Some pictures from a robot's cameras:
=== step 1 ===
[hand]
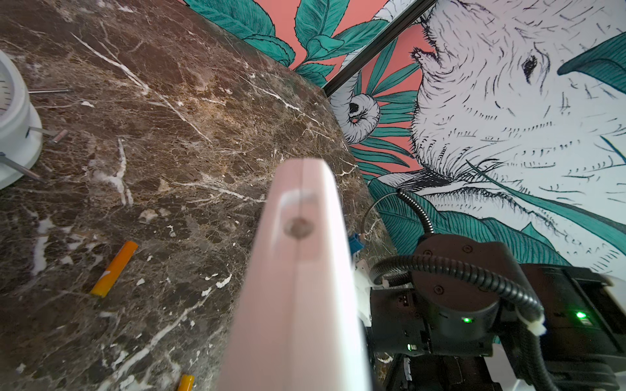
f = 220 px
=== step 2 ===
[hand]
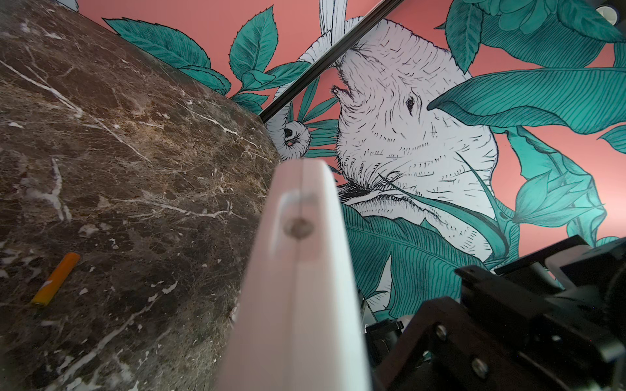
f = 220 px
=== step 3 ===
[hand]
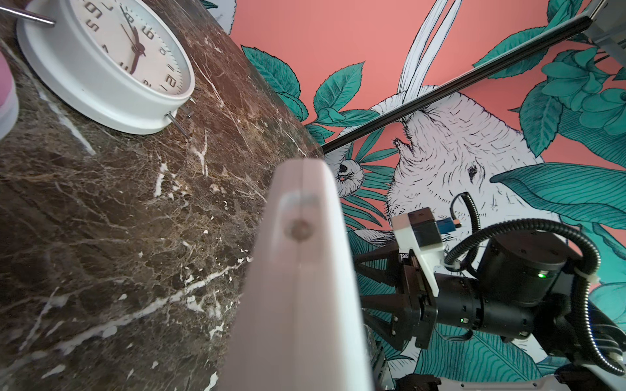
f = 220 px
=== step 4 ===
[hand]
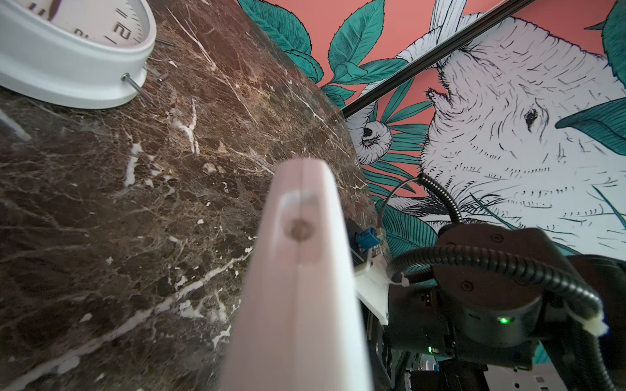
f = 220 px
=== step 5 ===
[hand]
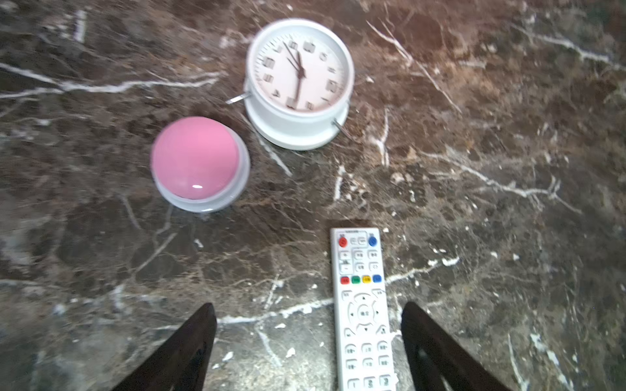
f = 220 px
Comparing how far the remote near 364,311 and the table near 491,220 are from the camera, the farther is the table.
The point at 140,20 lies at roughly 25 centimeters from the camera.
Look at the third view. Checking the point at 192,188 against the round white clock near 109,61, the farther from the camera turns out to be the point at 192,188.
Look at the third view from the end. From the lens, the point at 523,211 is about 66 centimeters away.
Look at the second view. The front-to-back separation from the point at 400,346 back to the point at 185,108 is 37 centimeters.
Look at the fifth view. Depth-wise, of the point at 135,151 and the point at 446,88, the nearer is the point at 135,151.
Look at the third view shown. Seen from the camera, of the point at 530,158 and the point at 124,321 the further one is the point at 530,158.
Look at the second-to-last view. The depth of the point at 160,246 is 17 centimeters.
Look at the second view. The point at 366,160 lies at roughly 79 centimeters from the camera.
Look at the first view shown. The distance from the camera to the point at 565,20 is 50 centimeters.
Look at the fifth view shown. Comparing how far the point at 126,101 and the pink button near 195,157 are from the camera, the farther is the point at 126,101.
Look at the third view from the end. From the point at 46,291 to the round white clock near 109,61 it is 15 centimeters.
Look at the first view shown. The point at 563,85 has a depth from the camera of 50 centimeters.
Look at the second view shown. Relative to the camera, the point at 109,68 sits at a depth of 36 centimeters.
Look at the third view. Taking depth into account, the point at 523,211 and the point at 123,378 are 94 centimeters apart.
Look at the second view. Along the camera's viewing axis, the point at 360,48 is 81 centimeters out.
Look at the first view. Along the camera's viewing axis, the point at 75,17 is 25 centimeters out.
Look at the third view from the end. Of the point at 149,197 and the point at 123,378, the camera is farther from the point at 149,197.
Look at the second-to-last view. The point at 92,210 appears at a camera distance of 15 centimeters.
